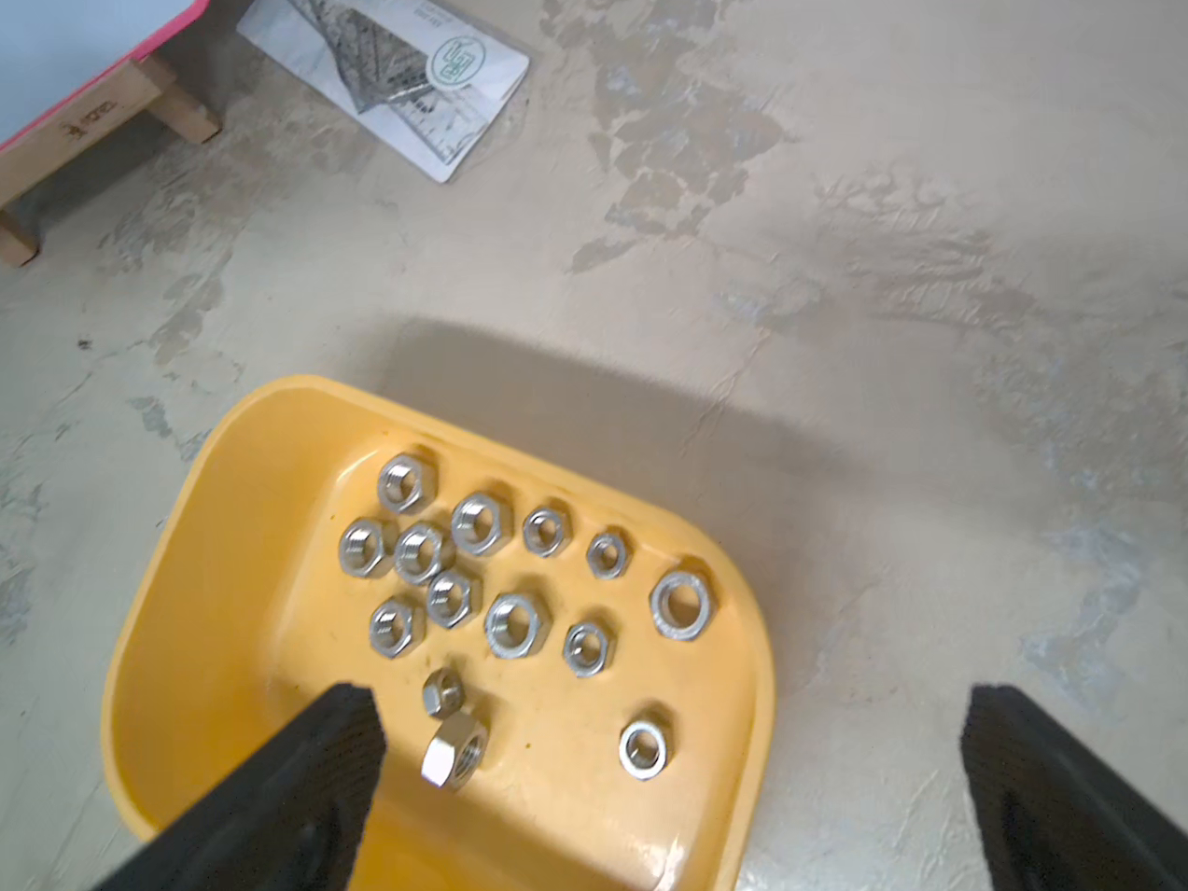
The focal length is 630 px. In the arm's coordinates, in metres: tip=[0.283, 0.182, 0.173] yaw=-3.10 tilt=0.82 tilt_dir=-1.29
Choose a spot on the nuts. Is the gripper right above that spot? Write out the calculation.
Nuts: pixel (516, 620)
Where the gripper would land: (755, 667)
Gap right in the image ≈ -0.114 m
Gap up in the image ≈ 0.009 m
Image right, in the arm's axes = (cos(yaw), sin(yaw)) = (cos(-3.10), sin(-3.10)) = (-0.999, -0.042)
Image up, in the arm's axes = (-sin(yaw), cos(yaw)) = (0.042, -0.999)
Move = gap right × image right + gap up × image up = -0.114 × (-0.999, -0.042) + 0.009 × (0.042, -0.999) = (0.114, -0.004) m
Goal = tip + move = (0.283, 0.182) + (0.114, -0.004) = (0.397, 0.178) m
Distance to move = √(0.114² + (-0.004)²) = 0.114 m
Lined up (within 0.02 m)? 0.114 ≥ 0.02, so no
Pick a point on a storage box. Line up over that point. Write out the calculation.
Storage box: pixel (191, 588)
Where the gripper would land: (755, 667)
Gap right in the image ≈ -0.244 m
Gap up in the image ≈ 0.020 m
Image right, in the arm's axes = (cos(yaw), sin(yaw)) = (cos(-3.10), sin(-3.10)) = (-0.999, -0.042)
Image up, in the arm's axes = (-sin(yaw), cos(yaw)) = (0.042, -0.999)
Move = gap right × image right + gap up × image up = -0.244 × (-0.999, -0.042) + 0.020 × (0.042, -0.999) = (0.245, -0.010) m
Goal = tip + move = (0.283, 0.182) + (0.245, -0.010) = (0.528, 0.172) m
Distance to move = √(0.245² + (-0.010)²) = 0.245 m
Lined up to begin with (within 0.02 m)? 0.245 ≥ 0.02, so no
